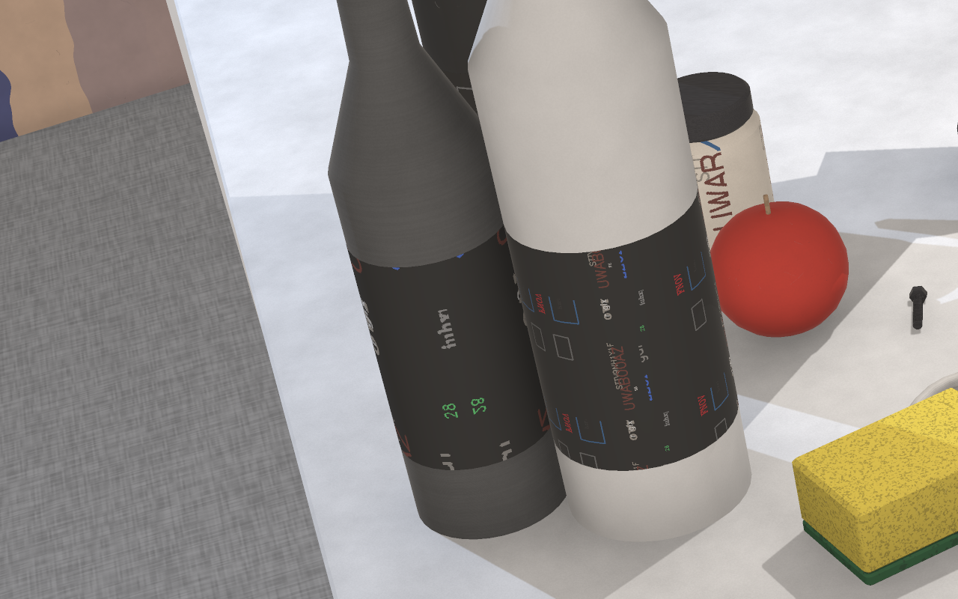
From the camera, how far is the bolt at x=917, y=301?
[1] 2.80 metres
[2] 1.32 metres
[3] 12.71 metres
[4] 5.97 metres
2
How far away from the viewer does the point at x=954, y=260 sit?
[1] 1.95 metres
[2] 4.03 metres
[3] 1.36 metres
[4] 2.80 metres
3
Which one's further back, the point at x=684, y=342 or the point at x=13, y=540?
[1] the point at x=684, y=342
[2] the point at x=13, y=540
2
